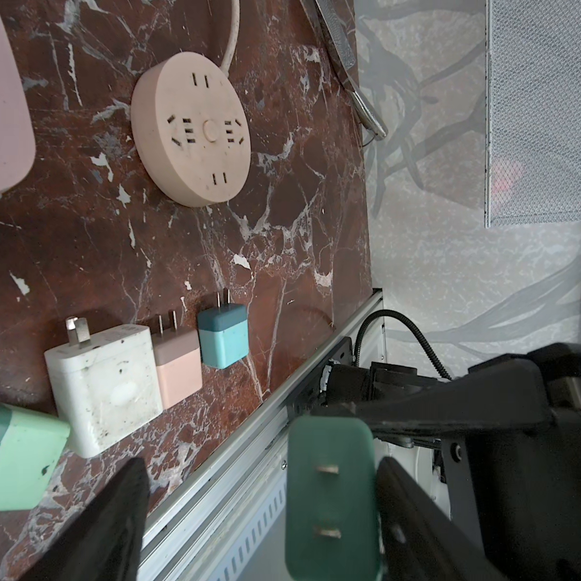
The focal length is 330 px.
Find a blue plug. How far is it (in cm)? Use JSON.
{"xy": [220, 322], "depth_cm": 27.2}
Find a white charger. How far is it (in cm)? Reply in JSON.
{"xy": [100, 368], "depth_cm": 18.4}
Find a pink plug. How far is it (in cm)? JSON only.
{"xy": [178, 360], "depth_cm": 23.6}
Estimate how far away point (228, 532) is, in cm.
31.9
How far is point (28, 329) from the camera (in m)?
0.183
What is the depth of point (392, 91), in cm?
61.5
